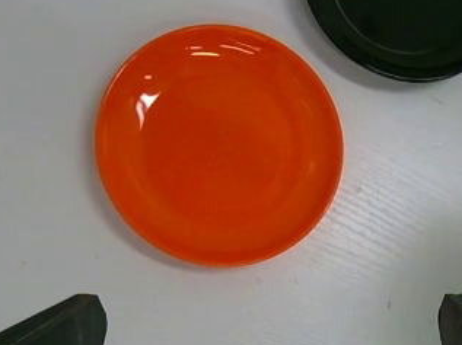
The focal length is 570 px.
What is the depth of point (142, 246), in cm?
34.4
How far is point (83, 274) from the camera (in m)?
0.335
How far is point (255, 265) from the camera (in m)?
0.358
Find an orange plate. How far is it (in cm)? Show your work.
Location: (220, 133)
Edges: (96, 145), (341, 145)
Span in the image = 341 - 96 = 245 px
Real span ≈ 14.9 cm
Depth = focal length × real span / span in the image = 570 × 14.9 / 245 = 34.7 cm
